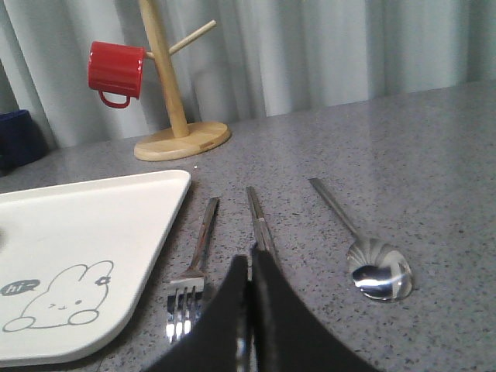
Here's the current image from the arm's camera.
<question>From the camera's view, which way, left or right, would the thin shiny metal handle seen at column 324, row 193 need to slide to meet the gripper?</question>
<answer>left</answer>
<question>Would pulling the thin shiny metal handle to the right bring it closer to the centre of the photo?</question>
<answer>no</answer>
